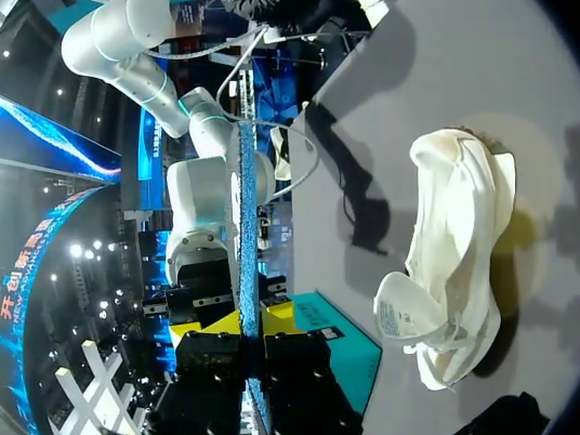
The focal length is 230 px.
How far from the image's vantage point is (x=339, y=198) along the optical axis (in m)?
0.56

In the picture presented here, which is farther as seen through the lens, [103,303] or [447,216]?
[103,303]

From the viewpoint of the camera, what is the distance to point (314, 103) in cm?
63.9

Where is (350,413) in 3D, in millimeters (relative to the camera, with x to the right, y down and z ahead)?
(21, 59, 49)

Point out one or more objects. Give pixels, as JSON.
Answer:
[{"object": "insole", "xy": [246, 218]}, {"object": "shoe", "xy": [459, 260]}]

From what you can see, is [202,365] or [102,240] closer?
[202,365]

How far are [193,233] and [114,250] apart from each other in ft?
20.64

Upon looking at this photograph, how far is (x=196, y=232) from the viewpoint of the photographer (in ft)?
0.96

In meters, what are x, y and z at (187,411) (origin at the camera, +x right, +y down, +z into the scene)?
(-0.029, 0.059, 0.045)

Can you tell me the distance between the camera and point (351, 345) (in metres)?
0.39

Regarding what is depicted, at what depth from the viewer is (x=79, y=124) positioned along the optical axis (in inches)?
128.17

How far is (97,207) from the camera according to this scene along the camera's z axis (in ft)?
13.48

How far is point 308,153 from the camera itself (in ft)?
2.37

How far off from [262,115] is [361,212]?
2.21m

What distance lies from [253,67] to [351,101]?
2.41 meters

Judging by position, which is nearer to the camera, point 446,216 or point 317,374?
point 317,374

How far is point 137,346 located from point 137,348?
74 millimetres

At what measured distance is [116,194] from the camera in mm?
4888
